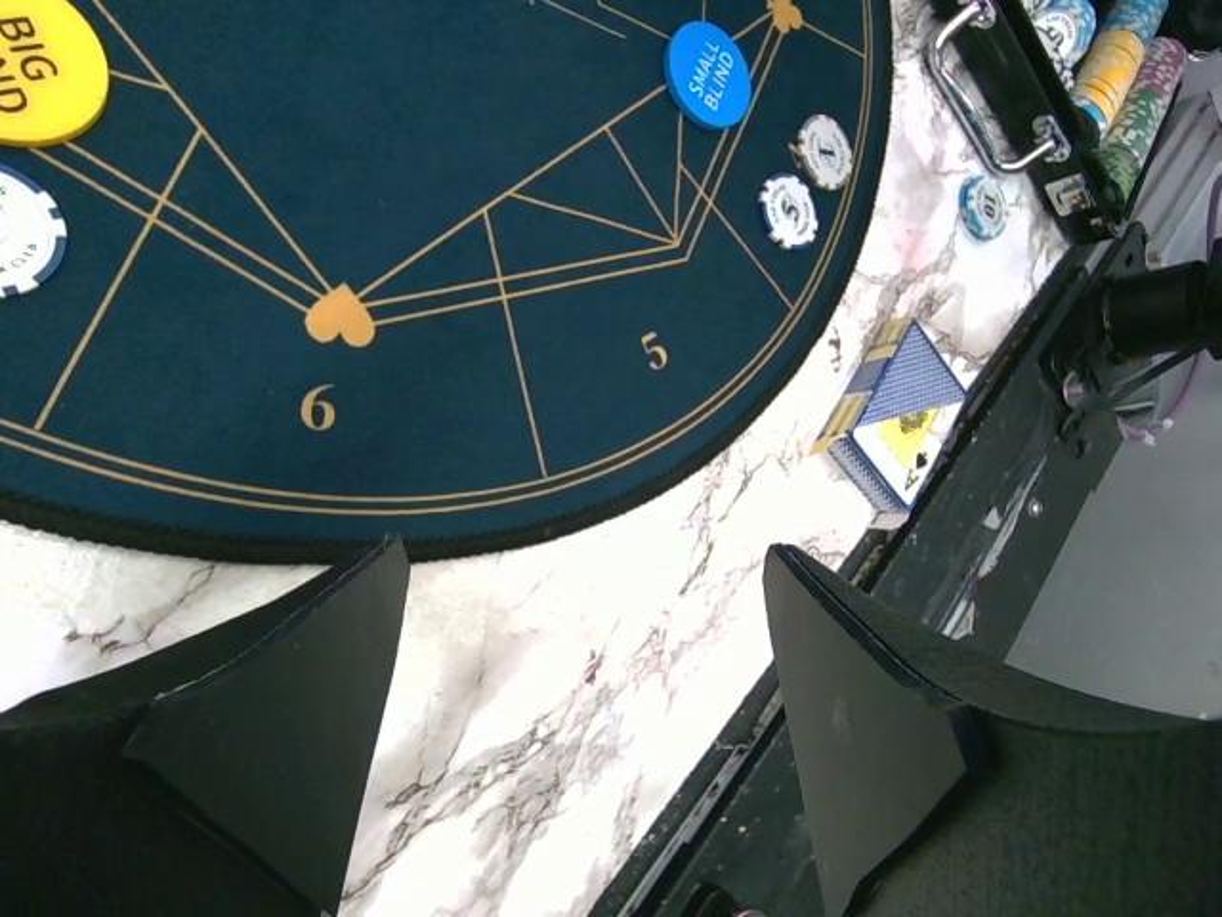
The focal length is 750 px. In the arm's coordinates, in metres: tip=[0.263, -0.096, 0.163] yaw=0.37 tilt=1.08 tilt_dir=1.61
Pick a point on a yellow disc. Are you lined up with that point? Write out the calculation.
Yellow disc: pixel (52, 58)
Spot straight below the gripper: (388, 556)
Gap right in the image ≈ -0.110 m
Gap up in the image ≈ 0.148 m
Image right, in the arm's axes = (cos(yaw), sin(yaw)) = (cos(0.37), sin(0.37)) = (0.932, 0.362)
Image up, in the arm's axes = (-sin(yaw), cos(yaw)) = (-0.362, 0.932)
Move = gap right * image right + gap up * image up = -0.110 * (0.932, 0.362) + 0.148 * (-0.362, 0.932) = (-0.156, 0.098) m
Goal = tip + move = (0.263, -0.096) + (-0.156, 0.098) = (0.107, 0.002) m
Distance to move = sqrt((-0.156)^2 + 0.098^2) = 0.184 m
Lined up (within 0.02 m)? 0.184 >= 0.02, so no
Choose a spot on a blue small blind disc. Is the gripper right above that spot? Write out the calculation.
Blue small blind disc: pixel (707, 65)
Spot straight below the gripper: (388, 556)
Gap right in the image ≈ 0.138 m
Gap up in the image ≈ 0.233 m
Image right, in the arm's axes = (cos(yaw), sin(yaw)) = (cos(0.37), sin(0.37)) = (0.932, 0.362)
Image up, in the arm's axes = (-sin(yaw), cos(yaw)) = (-0.362, 0.932)
Move = gap right * image right + gap up * image up = 0.138 * (0.932, 0.362) + 0.233 * (-0.362, 0.932) = (0.044, 0.267) m
Goal = tip + move = (0.263, -0.096) + (0.044, 0.267) = (0.307, 0.171) m
Distance to move = sqrt(0.044^2 + 0.267^2) = 0.271 m
Lined up (within 0.02 m)? 0.271 >= 0.02, so no
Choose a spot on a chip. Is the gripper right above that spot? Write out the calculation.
Chip: pixel (31, 220)
Spot straight below the gripper: (388, 556)
Gap right in the image ≈ -0.112 m
Gap up in the image ≈ 0.098 m
Image right, in the arm's axes = (cos(yaw), sin(yaw)) = (cos(0.37), sin(0.37)) = (0.932, 0.362)
Image up, in the arm's axes = (-sin(yaw), cos(yaw)) = (-0.362, 0.932)
Move = gap right * image right + gap up * image up = -0.112 * (0.932, 0.362) + 0.098 * (-0.362, 0.932) = (-0.140, 0.051) m
Goal = tip + move = (0.263, -0.096) + (-0.140, 0.051) = (0.123, -0.045) m
Distance to move = sqrt((-0.140)^2 + 0.051^2) = 0.149 m
Lined up (within 0.02 m)? 0.149 >= 0.02, so no
